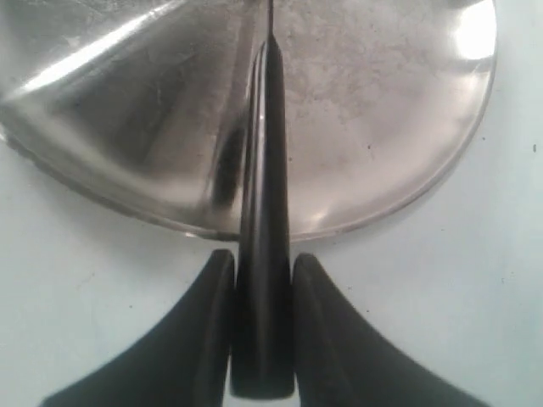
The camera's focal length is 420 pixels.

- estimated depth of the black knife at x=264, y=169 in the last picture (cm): 13.2
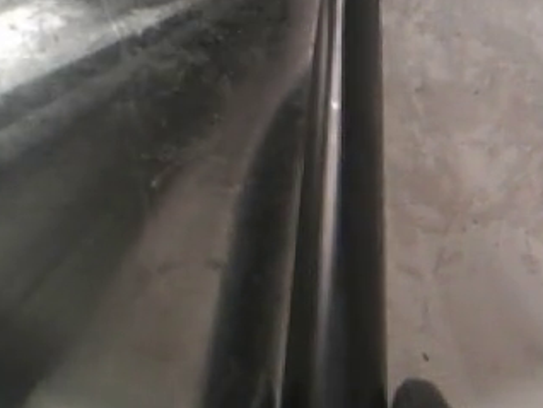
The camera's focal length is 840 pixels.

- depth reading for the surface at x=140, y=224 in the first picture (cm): 15.2
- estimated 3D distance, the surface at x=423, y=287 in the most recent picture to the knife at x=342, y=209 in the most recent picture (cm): 4.5
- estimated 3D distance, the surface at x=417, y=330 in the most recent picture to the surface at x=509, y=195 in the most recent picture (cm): 3.8
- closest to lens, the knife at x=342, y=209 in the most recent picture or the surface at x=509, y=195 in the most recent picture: knife at x=342, y=209 in the most recent picture
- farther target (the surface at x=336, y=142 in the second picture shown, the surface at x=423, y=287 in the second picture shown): surface at x=423, y=287 in the second picture shown
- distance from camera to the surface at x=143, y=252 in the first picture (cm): 15.0
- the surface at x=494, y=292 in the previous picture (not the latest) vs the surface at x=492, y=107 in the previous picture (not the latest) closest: surface at x=494, y=292 in the previous picture (not the latest)
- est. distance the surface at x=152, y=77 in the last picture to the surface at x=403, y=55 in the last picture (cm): 5.5
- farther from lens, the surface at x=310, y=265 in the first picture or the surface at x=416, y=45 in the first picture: surface at x=416, y=45 in the first picture
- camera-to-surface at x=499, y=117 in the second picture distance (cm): 18.5
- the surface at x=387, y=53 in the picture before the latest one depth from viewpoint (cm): 20.8
